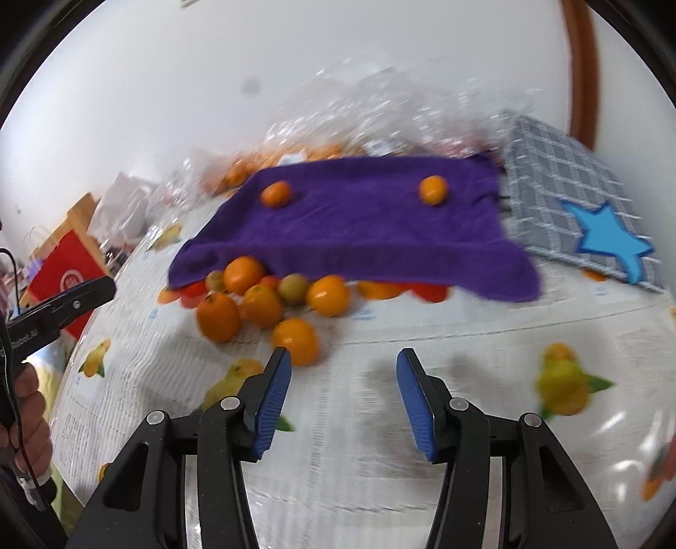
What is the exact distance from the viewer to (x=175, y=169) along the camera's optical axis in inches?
15.93

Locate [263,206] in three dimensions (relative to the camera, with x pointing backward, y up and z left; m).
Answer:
(-0.357, 0.119, 0.117)

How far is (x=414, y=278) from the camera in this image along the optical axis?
21.7 cm

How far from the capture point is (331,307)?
0.659 feet

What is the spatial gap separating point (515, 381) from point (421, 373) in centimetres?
10.8

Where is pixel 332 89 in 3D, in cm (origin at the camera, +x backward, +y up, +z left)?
(-38.1, 36.9, 1.9)

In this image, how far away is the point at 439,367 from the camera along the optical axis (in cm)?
16.6

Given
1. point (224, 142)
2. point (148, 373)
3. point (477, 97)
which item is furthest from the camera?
point (224, 142)

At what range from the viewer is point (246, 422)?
6.9 cm

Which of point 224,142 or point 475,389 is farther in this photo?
point 224,142

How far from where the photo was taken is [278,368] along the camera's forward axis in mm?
98

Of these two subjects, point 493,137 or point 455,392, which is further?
point 493,137

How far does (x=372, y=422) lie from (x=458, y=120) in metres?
0.411

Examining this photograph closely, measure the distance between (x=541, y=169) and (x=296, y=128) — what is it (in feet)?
1.404

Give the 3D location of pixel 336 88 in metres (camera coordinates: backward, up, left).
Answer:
(-0.381, 0.370, 0.012)

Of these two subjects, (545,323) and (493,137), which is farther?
(493,137)

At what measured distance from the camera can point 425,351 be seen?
17.7 centimetres

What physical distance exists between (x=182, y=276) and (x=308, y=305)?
0.174 m

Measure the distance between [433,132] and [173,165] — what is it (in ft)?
2.085

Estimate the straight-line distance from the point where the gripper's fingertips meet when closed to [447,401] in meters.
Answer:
0.063

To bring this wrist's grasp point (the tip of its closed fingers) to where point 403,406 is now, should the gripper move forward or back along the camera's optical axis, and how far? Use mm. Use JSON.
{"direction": "forward", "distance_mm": 23}

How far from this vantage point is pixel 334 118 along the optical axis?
0.409 meters

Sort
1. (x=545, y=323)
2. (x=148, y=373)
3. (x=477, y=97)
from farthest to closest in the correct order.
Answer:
(x=477, y=97) > (x=148, y=373) > (x=545, y=323)

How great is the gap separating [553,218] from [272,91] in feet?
1.781

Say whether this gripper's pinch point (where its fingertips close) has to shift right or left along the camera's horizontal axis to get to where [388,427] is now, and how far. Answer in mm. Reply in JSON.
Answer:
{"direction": "right", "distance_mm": 27}

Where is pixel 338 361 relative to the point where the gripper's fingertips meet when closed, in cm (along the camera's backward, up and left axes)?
(-5.6, -1.7, 0.5)

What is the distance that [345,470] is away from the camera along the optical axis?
0.129m
